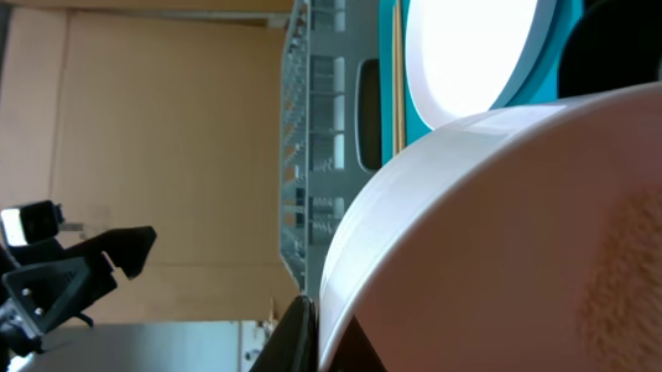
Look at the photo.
Query: Identify whichever of the spot at pixel <469, 303> and the spot at pixel <261, 218> lies farther from the camera.
A. the spot at pixel <261, 218> B. the spot at pixel <469, 303>
Result: A
Query: Seen from the camera, which is farther off, the spot at pixel <512, 179> or the spot at pixel <181, 4>?
A. the spot at pixel <181, 4> B. the spot at pixel <512, 179>
Result: A
Query: Next: the spot at pixel <364, 371> or the spot at pixel <368, 95>, which is closer to the camera?
A. the spot at pixel <368, 95> B. the spot at pixel <364, 371>
Result: B
Query: Camera-to-spot at pixel <514, 260> range?
A. 5.9 centimeters B. 12.4 centimeters C. 2.8 centimeters D. 1.3 centimeters
Result: B
